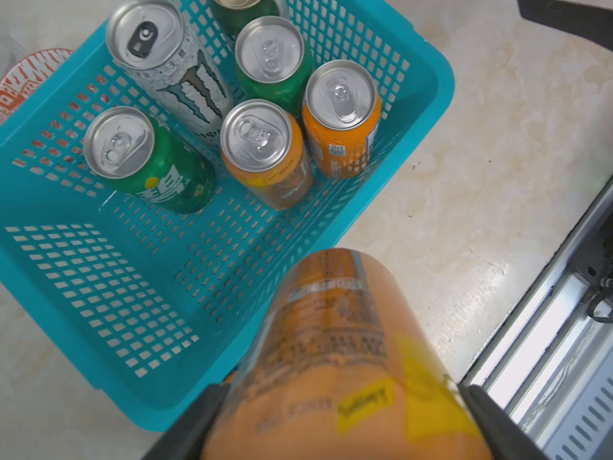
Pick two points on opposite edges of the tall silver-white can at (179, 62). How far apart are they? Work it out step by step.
Real size ~ 5.3 cm
Edges: (148, 94), (201, 42)
Apparent size = sqrt((201 - 148)**2 + (94 - 42)**2) = 74 px
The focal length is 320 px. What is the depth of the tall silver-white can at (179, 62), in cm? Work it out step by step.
Distance = focal length * real size / apparent size = 320 * 5.3 / 74 = 22.9 cm
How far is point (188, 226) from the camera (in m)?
0.344
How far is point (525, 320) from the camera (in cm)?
33.0
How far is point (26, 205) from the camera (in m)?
0.281
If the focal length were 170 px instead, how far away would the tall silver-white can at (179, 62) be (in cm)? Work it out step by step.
Distance = focal length * real size / apparent size = 170 * 5.3 / 74 = 12.2 cm
